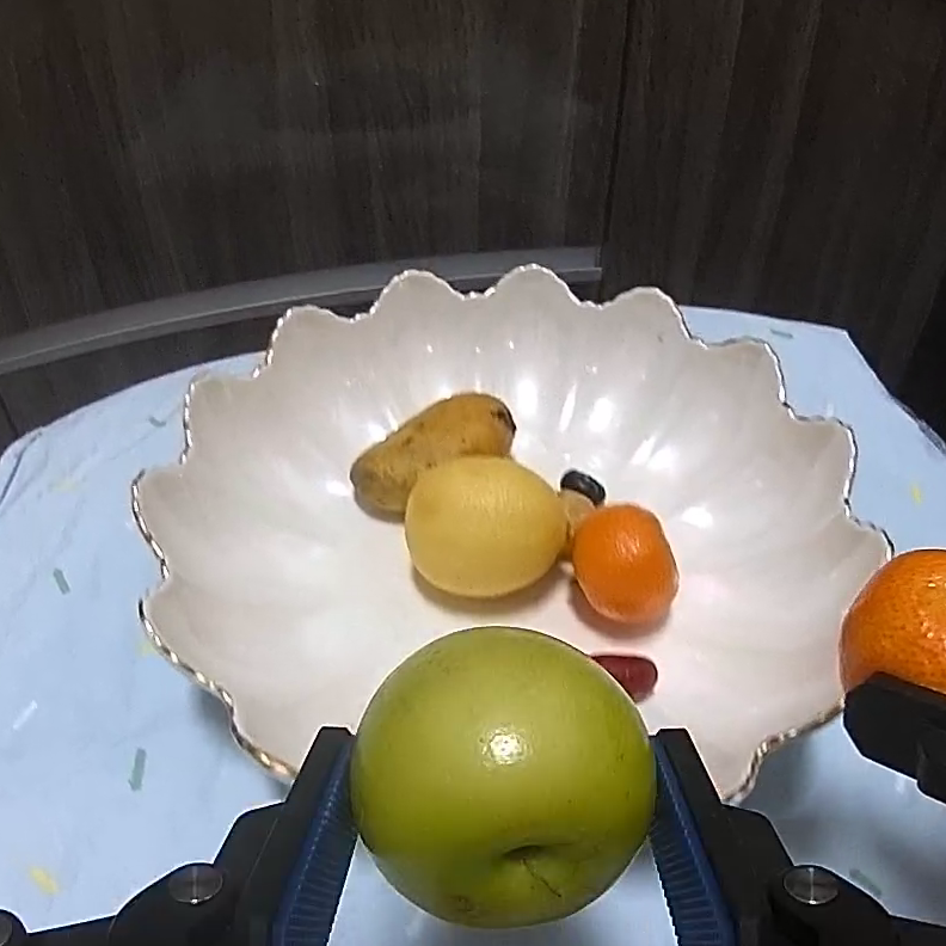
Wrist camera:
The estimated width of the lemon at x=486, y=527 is 2.4 inches.
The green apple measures 1.7 inches across.
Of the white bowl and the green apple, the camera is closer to the green apple.
